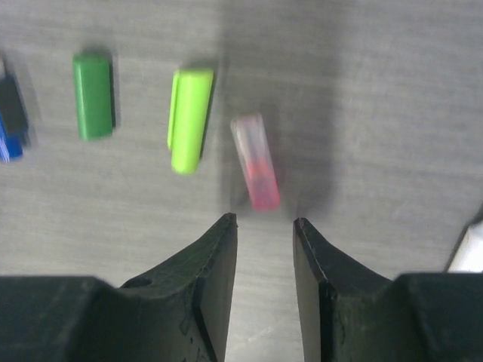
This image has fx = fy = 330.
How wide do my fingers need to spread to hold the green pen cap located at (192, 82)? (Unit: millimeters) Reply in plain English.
To fit around the green pen cap located at (192, 82), the fingers should spread 14 mm.
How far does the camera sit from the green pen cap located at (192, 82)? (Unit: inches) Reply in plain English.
The estimated depth of the green pen cap located at (192, 82) from the camera is 4.4 in.
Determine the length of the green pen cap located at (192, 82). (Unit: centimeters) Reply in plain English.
The length of the green pen cap located at (192, 82) is about 4.1 cm.
